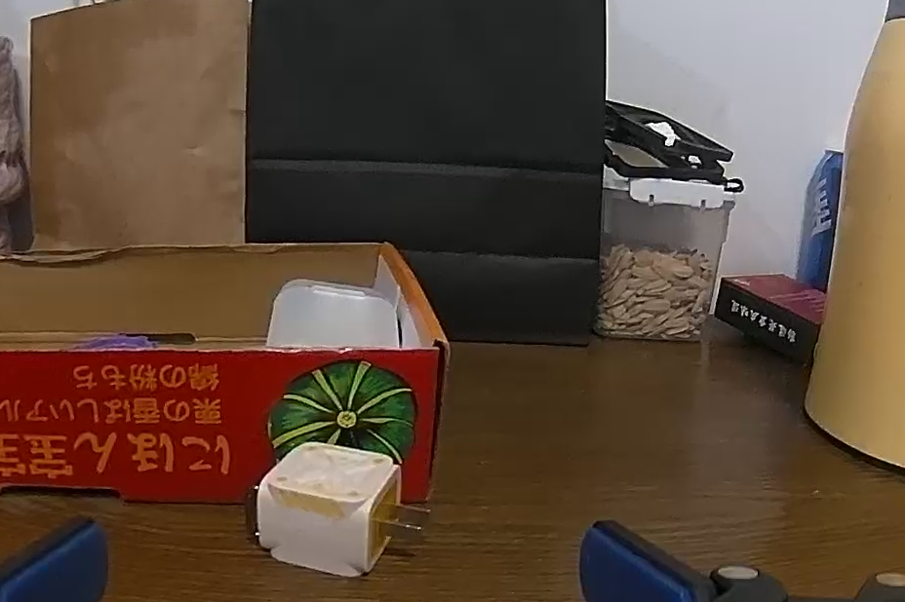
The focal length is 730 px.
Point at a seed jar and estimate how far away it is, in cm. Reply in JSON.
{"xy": [656, 275], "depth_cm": 51.5}
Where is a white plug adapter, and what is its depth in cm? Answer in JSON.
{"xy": [328, 509], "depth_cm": 25.0}
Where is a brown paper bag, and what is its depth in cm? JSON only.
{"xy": [140, 119], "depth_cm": 54.5}
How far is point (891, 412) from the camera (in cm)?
31.6
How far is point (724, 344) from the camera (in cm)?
52.8
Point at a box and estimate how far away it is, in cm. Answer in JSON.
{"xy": [91, 422], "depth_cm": 28.5}
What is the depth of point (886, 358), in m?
0.32
